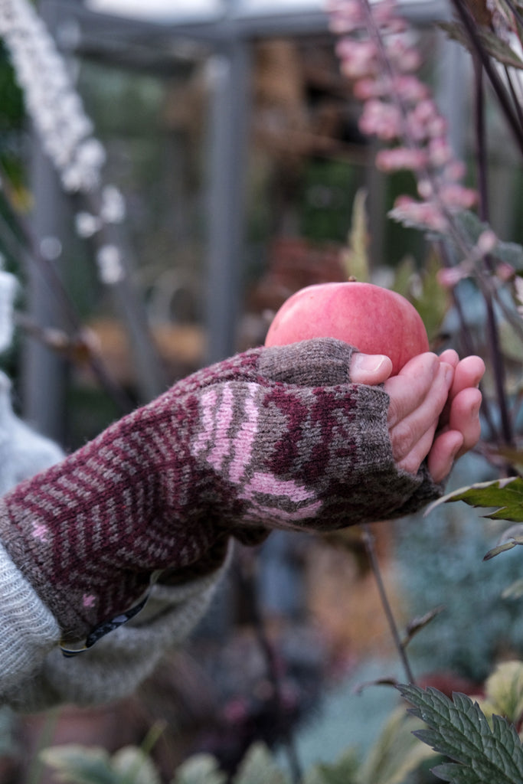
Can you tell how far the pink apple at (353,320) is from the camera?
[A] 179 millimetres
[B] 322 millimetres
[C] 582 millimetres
[C]
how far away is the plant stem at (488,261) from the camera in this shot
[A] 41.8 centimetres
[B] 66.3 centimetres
[B]
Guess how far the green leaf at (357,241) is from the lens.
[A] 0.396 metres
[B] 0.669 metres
[B]
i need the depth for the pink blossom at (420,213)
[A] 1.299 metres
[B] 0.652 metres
[B]
